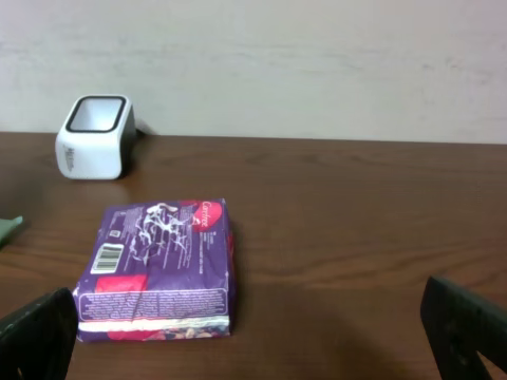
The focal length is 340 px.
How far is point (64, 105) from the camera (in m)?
0.585
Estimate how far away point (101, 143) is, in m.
0.448
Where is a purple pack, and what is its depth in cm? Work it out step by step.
Position in the image: (154, 290)
Edges: (84, 273), (233, 268)
Span in pixels = √((233 - 84)² + (273 - 268)²) = 149 px
True span ≈ 11.0 cm
Depth = focal length × true span / span in pixels = 340 × 11.0 / 149 = 25.1 cm
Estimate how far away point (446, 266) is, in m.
0.337
